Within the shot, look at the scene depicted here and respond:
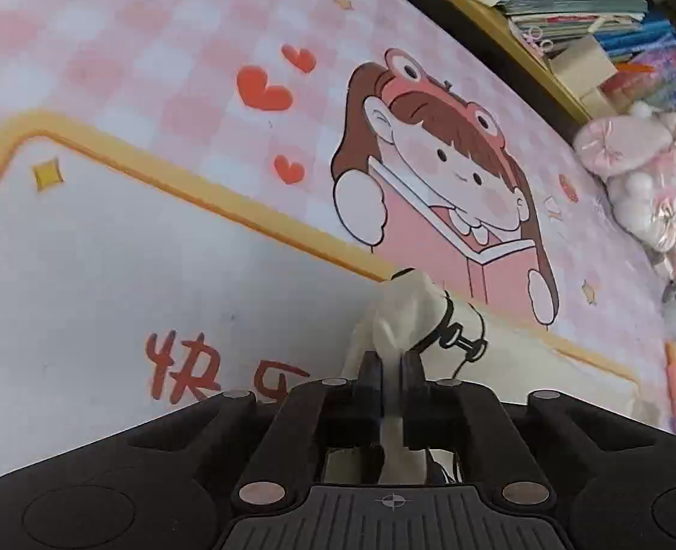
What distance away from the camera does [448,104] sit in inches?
13.47

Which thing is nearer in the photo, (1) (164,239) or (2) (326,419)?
(2) (326,419)

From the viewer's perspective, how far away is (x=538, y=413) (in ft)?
0.278

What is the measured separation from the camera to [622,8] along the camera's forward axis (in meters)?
0.414

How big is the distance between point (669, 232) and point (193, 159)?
1.981 feet

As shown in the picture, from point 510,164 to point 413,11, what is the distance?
7.35 inches

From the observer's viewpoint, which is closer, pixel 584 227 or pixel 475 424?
pixel 475 424

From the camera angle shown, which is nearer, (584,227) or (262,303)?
(262,303)

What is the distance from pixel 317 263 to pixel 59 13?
179 mm

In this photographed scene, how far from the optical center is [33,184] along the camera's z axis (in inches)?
5.28

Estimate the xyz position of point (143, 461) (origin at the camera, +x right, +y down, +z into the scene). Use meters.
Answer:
(-0.034, 0.032, 0.068)

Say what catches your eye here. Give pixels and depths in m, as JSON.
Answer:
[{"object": "low bookshelf", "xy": [505, 46], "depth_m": 0.440}]

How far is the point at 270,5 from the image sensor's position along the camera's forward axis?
25.8cm

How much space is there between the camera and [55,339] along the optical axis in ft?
0.401

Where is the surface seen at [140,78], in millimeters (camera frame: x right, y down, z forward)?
(-92, -87, 178)

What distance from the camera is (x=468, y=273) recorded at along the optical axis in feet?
0.850

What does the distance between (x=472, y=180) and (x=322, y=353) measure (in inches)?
7.61

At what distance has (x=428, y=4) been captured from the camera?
0.418m
